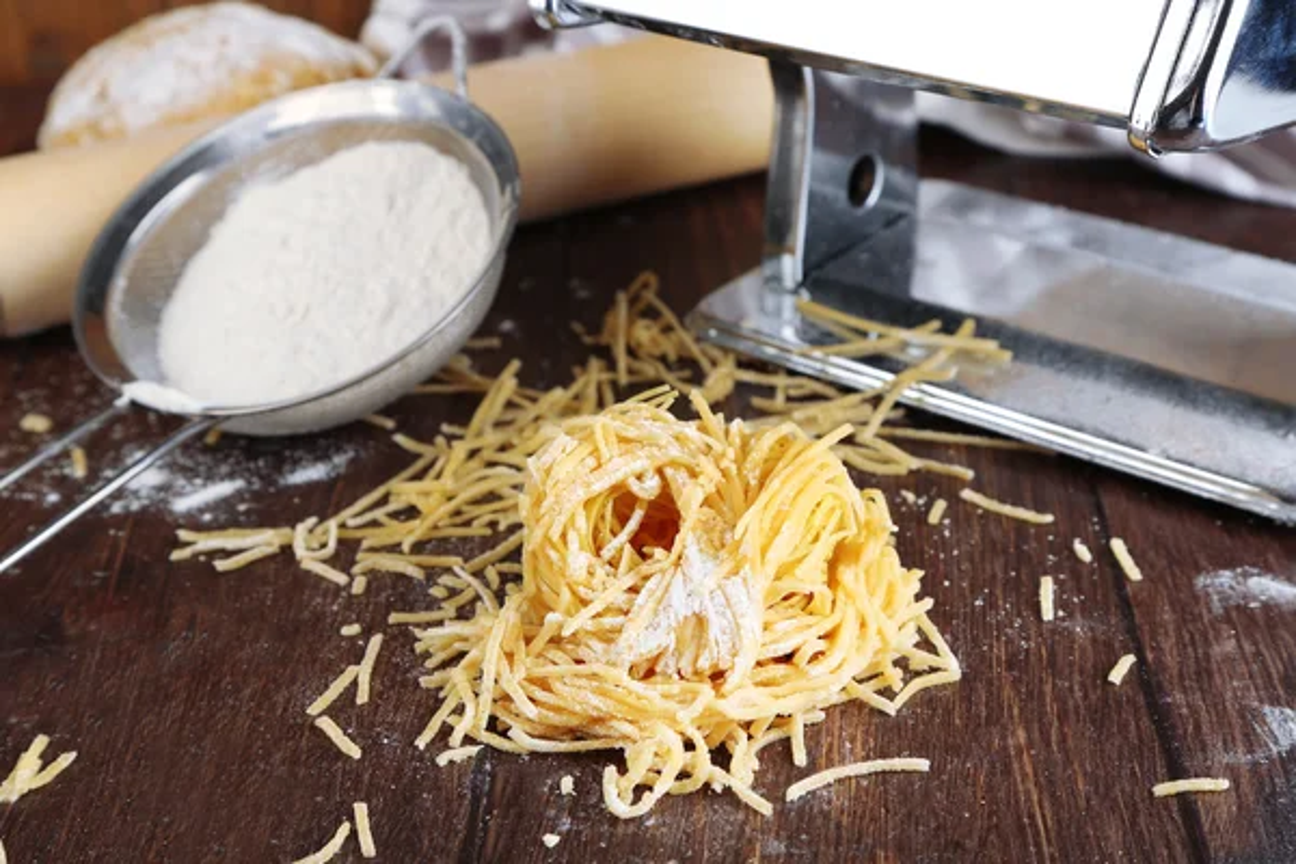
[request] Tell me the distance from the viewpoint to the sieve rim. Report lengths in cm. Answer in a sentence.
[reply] From the lens, the sieve rim is about 69.9 centimetres away.
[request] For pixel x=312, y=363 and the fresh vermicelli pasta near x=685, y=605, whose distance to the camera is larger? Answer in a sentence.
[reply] Looking at pixel x=312, y=363 and the fresh vermicelli pasta near x=685, y=605, the one further back is pixel x=312, y=363.
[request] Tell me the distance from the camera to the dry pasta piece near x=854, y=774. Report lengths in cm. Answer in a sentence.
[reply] The dry pasta piece near x=854, y=774 has a depth from the camera of 52.5 centimetres.
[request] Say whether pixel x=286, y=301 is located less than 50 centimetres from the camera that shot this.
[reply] Nope.
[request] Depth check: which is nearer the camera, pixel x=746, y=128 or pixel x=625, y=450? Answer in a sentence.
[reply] Comparing pixel x=746, y=128 with pixel x=625, y=450, the nearer to the camera is pixel x=625, y=450.
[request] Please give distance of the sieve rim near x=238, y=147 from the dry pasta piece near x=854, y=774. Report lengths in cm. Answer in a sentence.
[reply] Taking depth into account, the sieve rim near x=238, y=147 and the dry pasta piece near x=854, y=774 are 29.5 centimetres apart.
